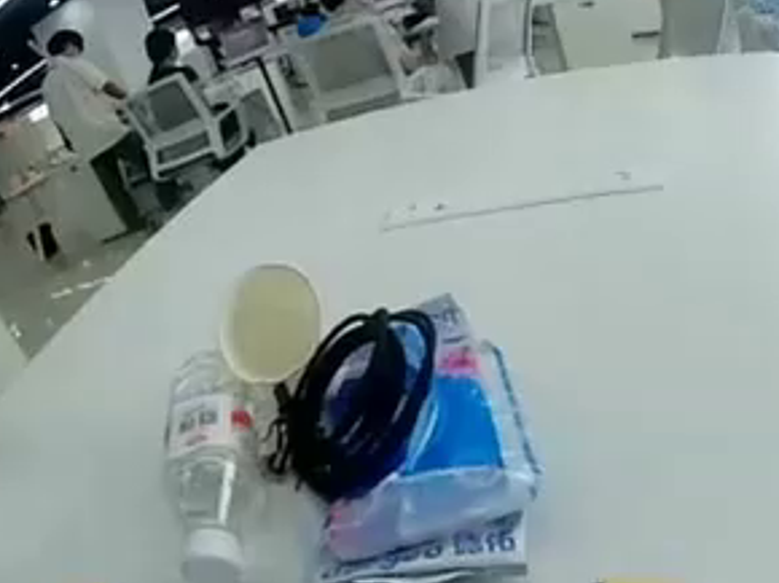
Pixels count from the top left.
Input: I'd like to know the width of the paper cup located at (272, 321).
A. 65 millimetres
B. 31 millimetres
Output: A. 65 millimetres
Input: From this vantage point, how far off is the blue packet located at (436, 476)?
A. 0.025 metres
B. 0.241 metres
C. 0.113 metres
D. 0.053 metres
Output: B. 0.241 metres
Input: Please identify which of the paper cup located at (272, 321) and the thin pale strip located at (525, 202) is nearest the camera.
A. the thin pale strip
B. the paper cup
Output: B. the paper cup
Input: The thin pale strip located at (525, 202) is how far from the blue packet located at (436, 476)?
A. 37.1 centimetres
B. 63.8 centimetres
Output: A. 37.1 centimetres
